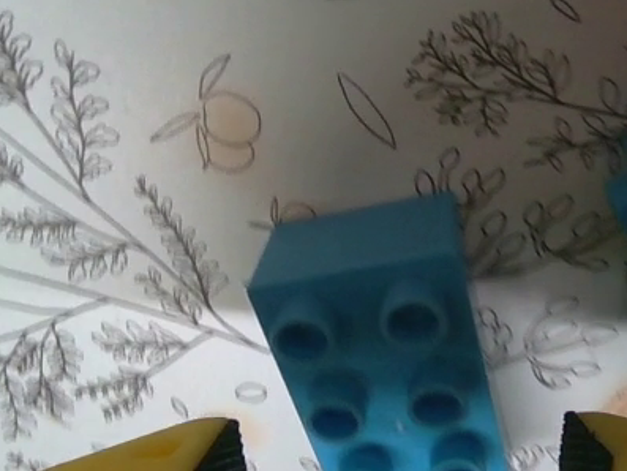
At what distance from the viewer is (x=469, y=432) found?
0.10 m

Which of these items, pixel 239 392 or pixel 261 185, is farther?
pixel 239 392

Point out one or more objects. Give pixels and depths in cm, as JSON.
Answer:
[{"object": "blue lego", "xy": [386, 376], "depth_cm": 9.4}]

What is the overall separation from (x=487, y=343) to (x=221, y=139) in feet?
0.20

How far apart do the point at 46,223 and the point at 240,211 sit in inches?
1.41

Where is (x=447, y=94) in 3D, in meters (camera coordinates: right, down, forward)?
(0.020, -0.021, 0.091)

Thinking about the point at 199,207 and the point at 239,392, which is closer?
the point at 199,207

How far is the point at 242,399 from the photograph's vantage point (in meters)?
0.13

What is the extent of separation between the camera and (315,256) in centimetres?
9.3

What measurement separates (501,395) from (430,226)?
0.154ft

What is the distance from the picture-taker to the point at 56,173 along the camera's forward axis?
0.361 feet

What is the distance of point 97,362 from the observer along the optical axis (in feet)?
0.43

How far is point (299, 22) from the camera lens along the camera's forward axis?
90 millimetres

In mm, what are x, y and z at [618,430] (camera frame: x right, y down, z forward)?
(40, 26, 78)

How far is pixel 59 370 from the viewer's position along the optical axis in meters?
0.13

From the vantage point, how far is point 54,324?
0.418ft
